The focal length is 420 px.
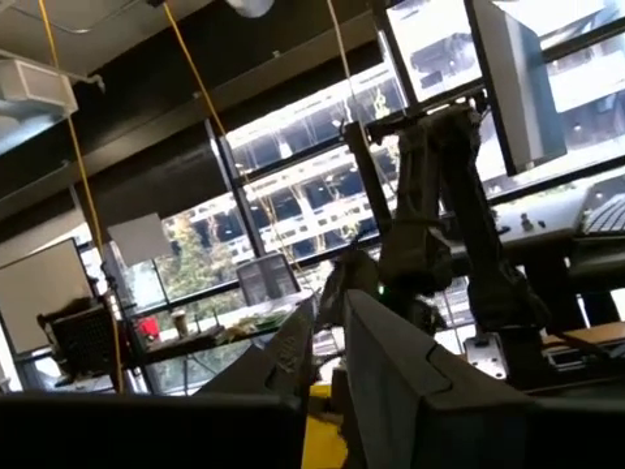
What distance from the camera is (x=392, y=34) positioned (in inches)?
116.90

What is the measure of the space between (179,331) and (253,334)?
66.7 centimetres

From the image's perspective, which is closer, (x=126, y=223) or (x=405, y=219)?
(x=405, y=219)

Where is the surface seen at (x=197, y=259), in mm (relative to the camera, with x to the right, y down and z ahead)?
(-987, 217, 3523)

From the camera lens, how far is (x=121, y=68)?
3.39m

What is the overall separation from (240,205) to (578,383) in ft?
9.84

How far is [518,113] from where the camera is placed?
2.936ft

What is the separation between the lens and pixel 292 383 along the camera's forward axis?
0.06m

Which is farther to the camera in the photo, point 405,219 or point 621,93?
point 621,93

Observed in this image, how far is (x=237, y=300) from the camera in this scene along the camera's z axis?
3490mm

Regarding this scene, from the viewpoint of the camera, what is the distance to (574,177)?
306.5 cm

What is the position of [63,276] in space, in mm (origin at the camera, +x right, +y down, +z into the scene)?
(-2053, 348, 3290)

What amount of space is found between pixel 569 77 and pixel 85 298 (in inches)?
134.39

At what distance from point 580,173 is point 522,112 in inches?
101.41

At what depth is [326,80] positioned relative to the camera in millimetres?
3172

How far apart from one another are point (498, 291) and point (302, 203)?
2.74 metres

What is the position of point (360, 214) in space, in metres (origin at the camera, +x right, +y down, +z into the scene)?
(0.352, -0.153, 3.255)

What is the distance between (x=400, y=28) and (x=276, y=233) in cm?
174.2

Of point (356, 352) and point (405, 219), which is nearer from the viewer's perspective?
point (356, 352)

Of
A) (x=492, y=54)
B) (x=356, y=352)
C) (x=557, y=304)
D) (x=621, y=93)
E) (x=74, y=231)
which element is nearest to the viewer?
(x=356, y=352)

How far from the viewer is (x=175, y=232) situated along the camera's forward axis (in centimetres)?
352.7

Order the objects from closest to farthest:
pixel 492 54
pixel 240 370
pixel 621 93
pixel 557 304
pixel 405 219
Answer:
pixel 240 370
pixel 405 219
pixel 492 54
pixel 557 304
pixel 621 93

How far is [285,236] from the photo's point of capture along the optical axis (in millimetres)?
3380
